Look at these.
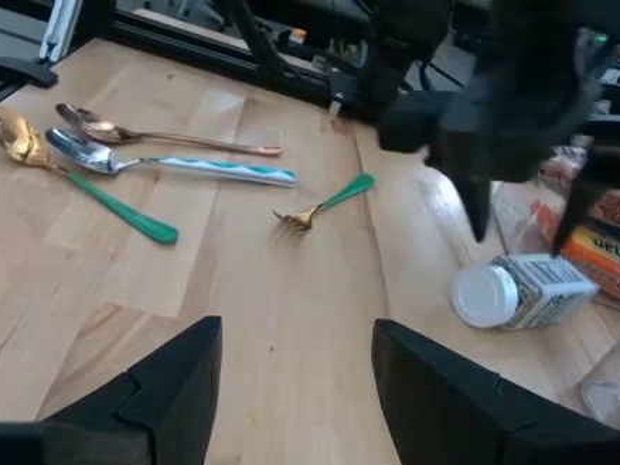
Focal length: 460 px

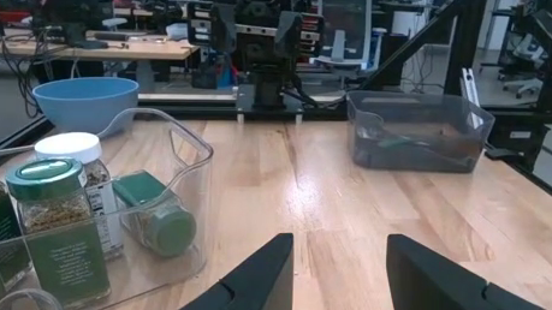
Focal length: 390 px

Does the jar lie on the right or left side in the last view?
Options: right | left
left
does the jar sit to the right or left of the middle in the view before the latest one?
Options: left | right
right
